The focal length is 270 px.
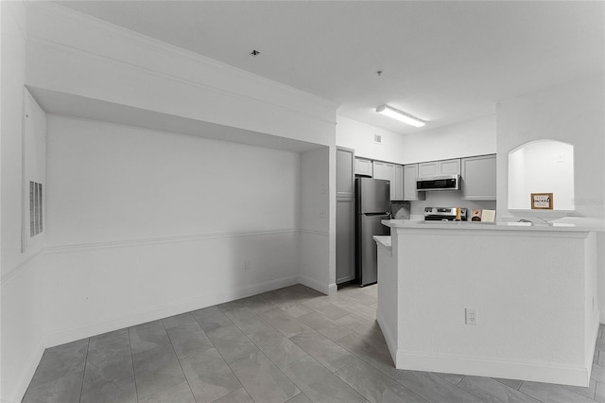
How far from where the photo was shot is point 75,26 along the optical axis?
216cm

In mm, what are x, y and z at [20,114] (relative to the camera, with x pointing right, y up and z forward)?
(-2002, 614, 1915)

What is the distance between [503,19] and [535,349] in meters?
2.59

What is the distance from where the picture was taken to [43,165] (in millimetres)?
2387

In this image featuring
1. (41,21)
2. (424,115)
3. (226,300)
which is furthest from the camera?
(424,115)

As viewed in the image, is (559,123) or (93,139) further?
(559,123)

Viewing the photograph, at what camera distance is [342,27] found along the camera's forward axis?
7.67 feet

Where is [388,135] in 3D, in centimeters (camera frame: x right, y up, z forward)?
(179, 136, 559)

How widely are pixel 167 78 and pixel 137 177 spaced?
43.5 inches

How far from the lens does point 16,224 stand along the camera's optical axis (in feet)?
6.00

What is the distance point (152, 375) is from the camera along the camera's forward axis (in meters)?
2.09

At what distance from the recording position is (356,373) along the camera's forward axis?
208 cm

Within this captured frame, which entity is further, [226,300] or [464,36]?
[226,300]

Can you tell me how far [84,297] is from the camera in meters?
2.63

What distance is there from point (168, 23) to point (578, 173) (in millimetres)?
4639

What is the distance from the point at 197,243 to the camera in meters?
3.37

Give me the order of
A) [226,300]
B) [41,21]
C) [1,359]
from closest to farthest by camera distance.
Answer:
[1,359] → [41,21] → [226,300]

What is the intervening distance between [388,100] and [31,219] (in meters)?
4.19

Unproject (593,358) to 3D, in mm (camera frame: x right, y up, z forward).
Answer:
(2448, -1318, 2273)

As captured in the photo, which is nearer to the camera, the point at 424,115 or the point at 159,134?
the point at 159,134

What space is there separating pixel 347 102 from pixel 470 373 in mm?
3478

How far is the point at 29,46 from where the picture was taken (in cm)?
202

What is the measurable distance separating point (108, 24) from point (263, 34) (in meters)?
1.29
